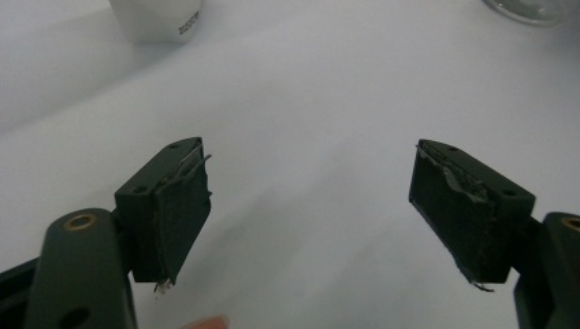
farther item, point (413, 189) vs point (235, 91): Point (235, 91)
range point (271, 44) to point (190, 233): 0.139 meters
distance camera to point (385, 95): 0.176 meters
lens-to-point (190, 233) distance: 0.086 meters
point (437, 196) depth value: 0.089 meters
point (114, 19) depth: 0.179 meters
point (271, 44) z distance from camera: 0.186 meters
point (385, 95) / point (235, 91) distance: 0.087 meters
